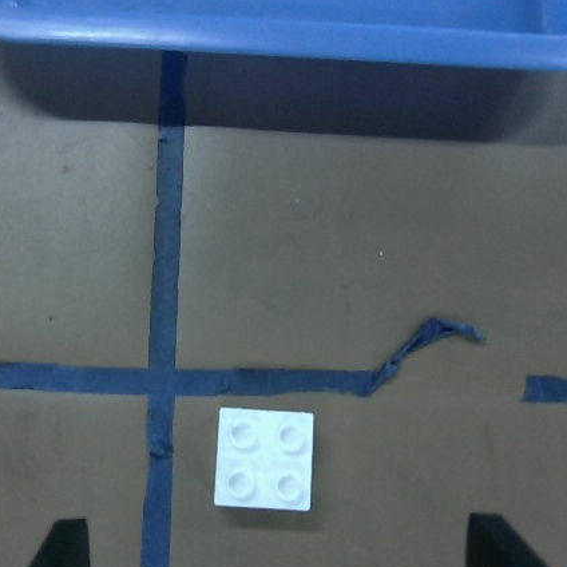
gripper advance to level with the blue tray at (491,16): 11 centimetres
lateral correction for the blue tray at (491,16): right
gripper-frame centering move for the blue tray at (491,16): right 10 centimetres, up 17 centimetres
